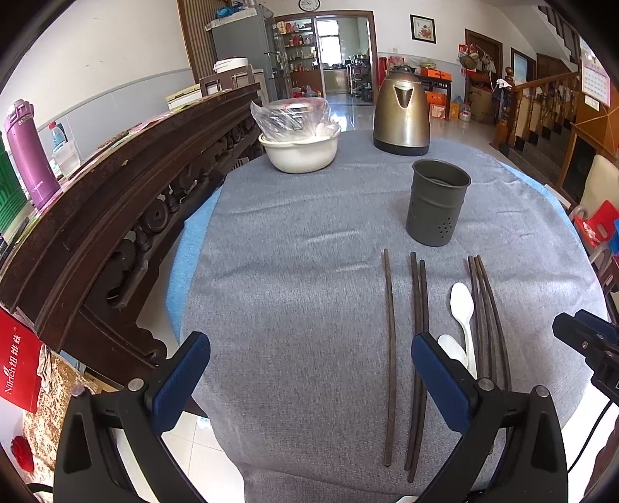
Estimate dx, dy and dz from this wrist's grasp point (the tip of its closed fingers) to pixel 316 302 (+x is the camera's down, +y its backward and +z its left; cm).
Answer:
(0.7, -13.2, -0.8)

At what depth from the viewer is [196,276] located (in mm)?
308

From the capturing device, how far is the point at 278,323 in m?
0.250

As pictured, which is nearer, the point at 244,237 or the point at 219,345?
the point at 219,345

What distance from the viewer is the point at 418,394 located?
0.179 m

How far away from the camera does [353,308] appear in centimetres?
25.3

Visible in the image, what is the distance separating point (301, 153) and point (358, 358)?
0.384 m

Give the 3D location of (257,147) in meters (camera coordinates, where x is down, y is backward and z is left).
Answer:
(-0.432, -0.783, 0.189)

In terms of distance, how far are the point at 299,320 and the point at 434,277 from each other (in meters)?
0.171

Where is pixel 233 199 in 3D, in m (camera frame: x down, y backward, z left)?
(-0.128, -0.435, 0.147)

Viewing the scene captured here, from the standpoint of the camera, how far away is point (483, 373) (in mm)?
176

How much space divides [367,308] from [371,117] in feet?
11.571

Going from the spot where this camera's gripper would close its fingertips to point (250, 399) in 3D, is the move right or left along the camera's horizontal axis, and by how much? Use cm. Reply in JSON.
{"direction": "left", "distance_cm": 5.6}

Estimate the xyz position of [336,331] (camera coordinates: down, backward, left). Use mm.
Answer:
(69, -237, -28)

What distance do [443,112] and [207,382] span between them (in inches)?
172.75

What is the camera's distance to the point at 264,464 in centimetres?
15.3

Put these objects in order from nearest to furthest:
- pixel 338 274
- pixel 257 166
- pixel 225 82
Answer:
pixel 338 274, pixel 257 166, pixel 225 82

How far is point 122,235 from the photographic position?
0.260 meters

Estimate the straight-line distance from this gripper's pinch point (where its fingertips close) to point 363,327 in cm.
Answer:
12.4

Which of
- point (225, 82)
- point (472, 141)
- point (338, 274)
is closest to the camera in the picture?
point (338, 274)

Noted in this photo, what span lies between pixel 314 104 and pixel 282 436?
518 mm

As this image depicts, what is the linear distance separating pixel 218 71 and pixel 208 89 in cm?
77.4

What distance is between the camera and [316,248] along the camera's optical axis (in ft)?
1.045

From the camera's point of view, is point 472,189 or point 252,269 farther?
point 472,189

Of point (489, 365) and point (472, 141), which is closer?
point (489, 365)

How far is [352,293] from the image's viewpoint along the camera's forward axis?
265 mm

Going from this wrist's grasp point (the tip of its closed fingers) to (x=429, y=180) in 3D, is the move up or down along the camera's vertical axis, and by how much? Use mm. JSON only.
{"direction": "up", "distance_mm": 132}
